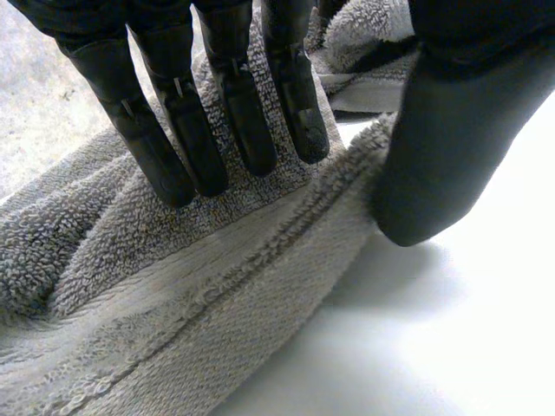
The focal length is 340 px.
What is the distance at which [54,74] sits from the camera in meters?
0.628

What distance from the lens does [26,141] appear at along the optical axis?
59.2 cm

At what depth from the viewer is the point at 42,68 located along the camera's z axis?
61.2cm

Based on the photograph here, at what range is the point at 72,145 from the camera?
65.3 centimetres

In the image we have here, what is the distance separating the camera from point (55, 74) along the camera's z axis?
2.064ft

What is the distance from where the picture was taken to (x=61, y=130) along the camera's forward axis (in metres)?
0.637

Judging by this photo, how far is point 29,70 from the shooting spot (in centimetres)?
59.6

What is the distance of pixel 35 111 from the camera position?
1.975ft

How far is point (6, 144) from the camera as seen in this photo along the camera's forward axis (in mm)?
569
